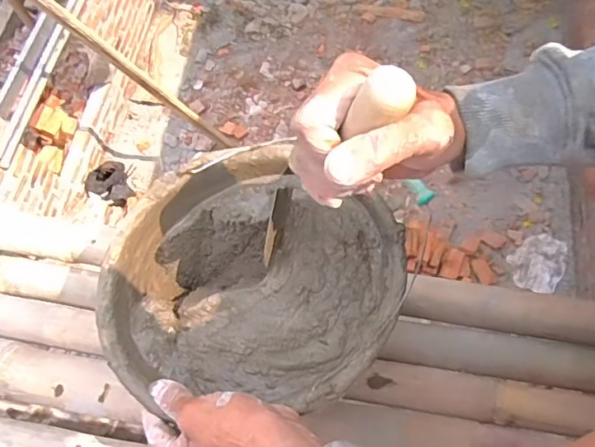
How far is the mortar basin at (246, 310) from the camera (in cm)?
51.7
